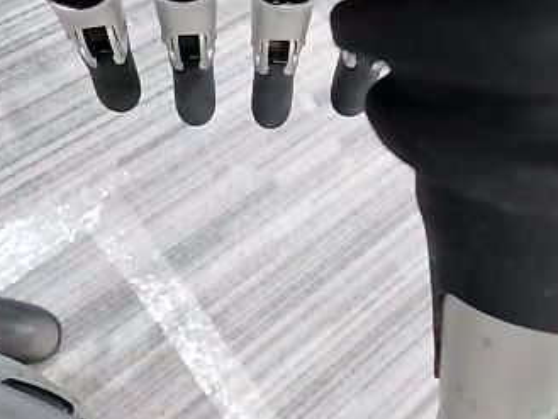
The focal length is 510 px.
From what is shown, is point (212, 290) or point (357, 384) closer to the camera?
point (212, 290)

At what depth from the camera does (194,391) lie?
1.912 ft

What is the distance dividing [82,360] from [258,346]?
20.6 centimetres

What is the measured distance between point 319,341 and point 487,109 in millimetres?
615

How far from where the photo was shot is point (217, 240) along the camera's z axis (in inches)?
24.19

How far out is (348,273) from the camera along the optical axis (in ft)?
2.217

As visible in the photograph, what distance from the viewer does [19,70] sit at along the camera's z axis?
0.544 meters

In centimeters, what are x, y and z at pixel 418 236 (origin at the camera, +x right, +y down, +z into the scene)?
(19.1, 3.9, 72.2)

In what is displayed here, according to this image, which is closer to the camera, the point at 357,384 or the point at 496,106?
the point at 496,106

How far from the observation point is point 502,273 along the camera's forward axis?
7.1cm

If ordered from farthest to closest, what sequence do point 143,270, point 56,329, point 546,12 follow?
point 143,270
point 56,329
point 546,12

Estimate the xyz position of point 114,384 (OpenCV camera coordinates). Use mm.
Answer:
(-183, 195, 550)

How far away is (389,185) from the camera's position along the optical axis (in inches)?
28.12

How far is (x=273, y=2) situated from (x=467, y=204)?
0.097 m

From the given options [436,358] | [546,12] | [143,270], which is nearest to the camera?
[546,12]

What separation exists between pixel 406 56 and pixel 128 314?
21.70 inches

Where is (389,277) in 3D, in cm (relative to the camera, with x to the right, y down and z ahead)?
(14.8, 9.3, 69.8)

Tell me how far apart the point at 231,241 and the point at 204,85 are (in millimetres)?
449

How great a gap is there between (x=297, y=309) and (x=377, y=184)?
20.4 cm

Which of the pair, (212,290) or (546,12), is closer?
(546,12)

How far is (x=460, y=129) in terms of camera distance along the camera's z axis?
64mm

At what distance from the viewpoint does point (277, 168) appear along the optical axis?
2.143 ft

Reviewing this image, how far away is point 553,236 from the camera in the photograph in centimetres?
6.5
